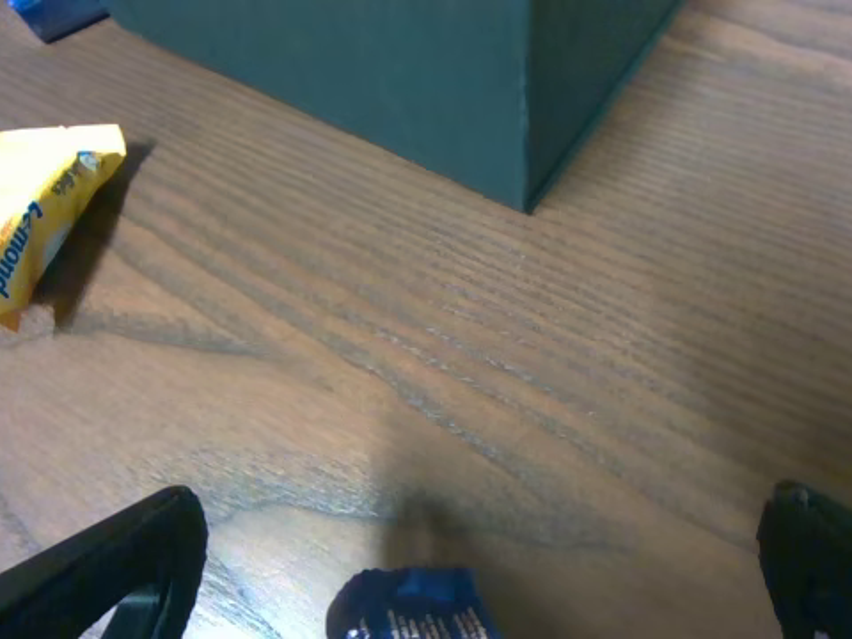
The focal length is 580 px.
Operator: If the blue packet near 414,602 and the yellow packet near 7,185 got mixed up and traded places, where would the blue packet near 414,602 sit relative to the yellow packet near 7,185 afterward, left or right?
Robot: Left
Operator: To make the yellow packet near 7,185 as far from the camera as the blue packet near 414,602, which way would the yellow packet near 7,185 need to move, away from the camera or toward the camera?
Robot: Toward the camera
Operator: To blur out the yellow packet near 7,185 for privacy, which half of the image can stay sharp, left or right?
Robot: Right
Operator: If a sensor reports each object's distance from the lens in meters, which reading would be higher, the yellow packet near 7,185 or the blue packet near 414,602?
Robot: The yellow packet
